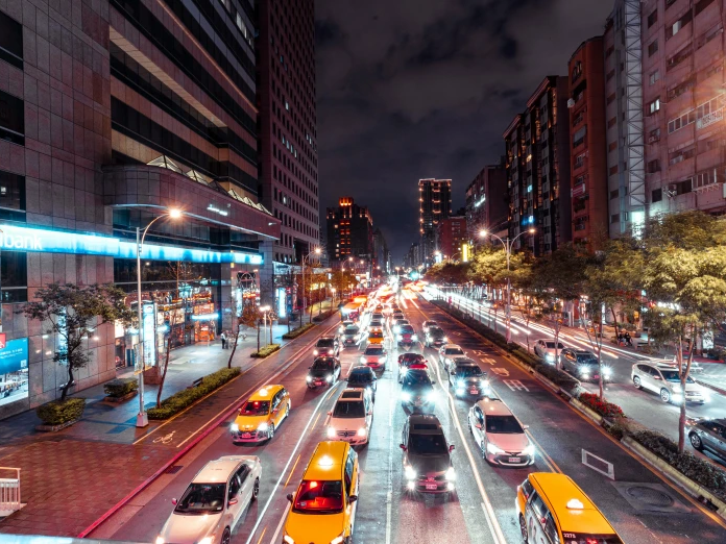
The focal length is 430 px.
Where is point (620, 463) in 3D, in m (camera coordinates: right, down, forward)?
(9.32, 6.96, 15.77)

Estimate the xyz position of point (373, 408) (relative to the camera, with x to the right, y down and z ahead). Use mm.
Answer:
(543, 7063, 22134)

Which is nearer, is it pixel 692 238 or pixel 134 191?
pixel 692 238

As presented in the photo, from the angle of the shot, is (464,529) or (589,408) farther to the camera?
(589,408)

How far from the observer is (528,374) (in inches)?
1149

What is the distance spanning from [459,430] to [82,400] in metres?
18.1

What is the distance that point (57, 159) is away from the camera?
78.0ft

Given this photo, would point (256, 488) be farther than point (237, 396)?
No

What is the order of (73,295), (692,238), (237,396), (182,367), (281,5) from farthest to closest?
(281,5) > (182,367) > (237,396) > (73,295) > (692,238)

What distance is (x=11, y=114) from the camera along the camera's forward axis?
21.1m

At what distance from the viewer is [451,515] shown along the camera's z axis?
12.5 m

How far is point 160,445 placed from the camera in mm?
17632

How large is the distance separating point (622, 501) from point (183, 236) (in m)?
36.5

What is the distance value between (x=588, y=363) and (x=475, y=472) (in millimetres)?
17059

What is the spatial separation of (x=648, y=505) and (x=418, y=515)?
22.8ft

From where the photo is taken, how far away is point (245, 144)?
52.8 m

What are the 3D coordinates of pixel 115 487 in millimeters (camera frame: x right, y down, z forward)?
(-8366, 7266, 14135)

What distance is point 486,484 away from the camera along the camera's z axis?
46.9ft

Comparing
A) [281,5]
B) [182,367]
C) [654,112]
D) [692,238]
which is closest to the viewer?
[692,238]

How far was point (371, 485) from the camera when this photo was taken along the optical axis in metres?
14.2

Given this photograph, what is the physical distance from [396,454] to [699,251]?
1298 centimetres

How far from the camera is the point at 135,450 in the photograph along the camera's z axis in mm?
17094

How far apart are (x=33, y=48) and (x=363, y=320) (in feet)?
154
